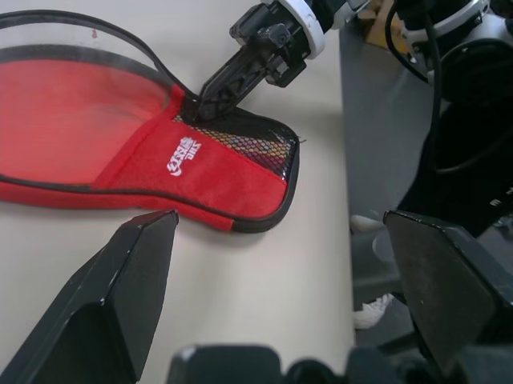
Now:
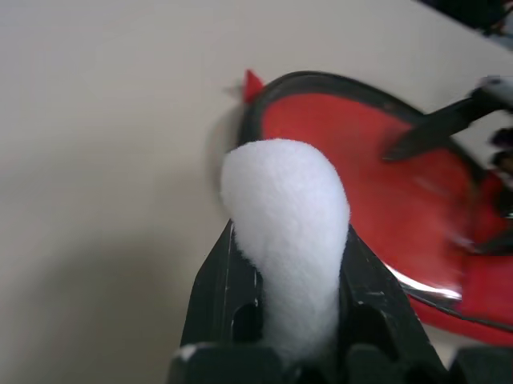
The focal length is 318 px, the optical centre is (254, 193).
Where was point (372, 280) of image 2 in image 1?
on the gripper
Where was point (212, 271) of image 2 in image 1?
on the gripper
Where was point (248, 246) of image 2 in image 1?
out of view
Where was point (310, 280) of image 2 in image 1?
out of view
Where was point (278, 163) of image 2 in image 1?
out of view
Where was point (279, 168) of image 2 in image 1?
out of view
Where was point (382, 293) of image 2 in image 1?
on the gripper
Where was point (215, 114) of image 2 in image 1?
out of view
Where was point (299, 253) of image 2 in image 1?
out of view
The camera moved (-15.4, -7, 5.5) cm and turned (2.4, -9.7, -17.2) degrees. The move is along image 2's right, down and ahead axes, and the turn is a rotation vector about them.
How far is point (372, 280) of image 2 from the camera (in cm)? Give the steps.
Same point in image 1: it moves with the camera, so can't triangulate
Depth by eye ~ 6.4 cm
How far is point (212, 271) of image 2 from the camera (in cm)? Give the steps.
Same point in image 1: it moves with the camera, so can't triangulate
Depth by eye ~ 6.6 cm
